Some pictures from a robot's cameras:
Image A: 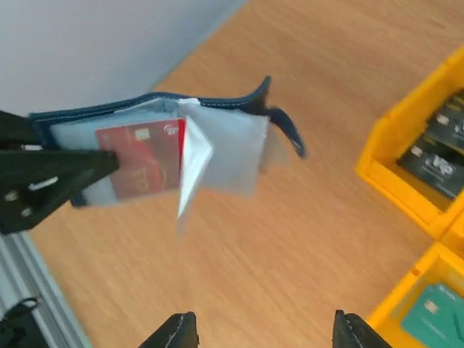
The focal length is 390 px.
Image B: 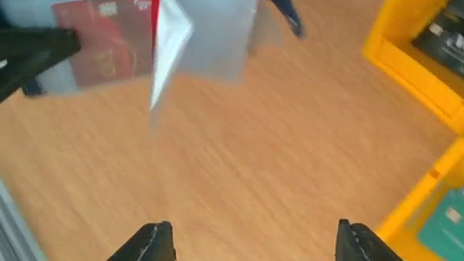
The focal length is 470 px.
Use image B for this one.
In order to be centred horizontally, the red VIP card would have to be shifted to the right.
